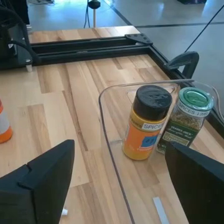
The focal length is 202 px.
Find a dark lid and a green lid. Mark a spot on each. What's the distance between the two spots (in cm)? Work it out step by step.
Dark lid: pixel (152, 101), depth: about 23.6 cm
Green lid: pixel (196, 97), depth: about 25.5 cm
Gap across the image: about 6.0 cm
Depth gap = 25.5 - 23.6 = 1.9 cm
Straight-line distance = sqrt(gap across the image^2 + depth gap^2) = sqrt(6.0^2 + 1.9^2) = 6.3 cm
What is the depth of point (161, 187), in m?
0.284
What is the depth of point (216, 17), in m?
3.327
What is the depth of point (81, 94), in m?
0.412
